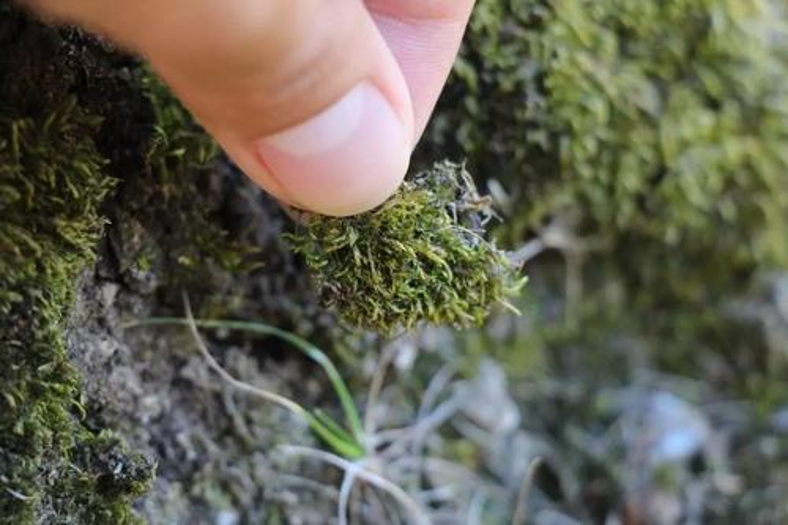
**Question:** The clump of moss seen at 412,257 less wide than 2 in? Yes or no?
**Answer:** Yes.

**Question:** Quick one: depth of the clump of moss seen at 412,257?
**Answer:** 6.3 in.

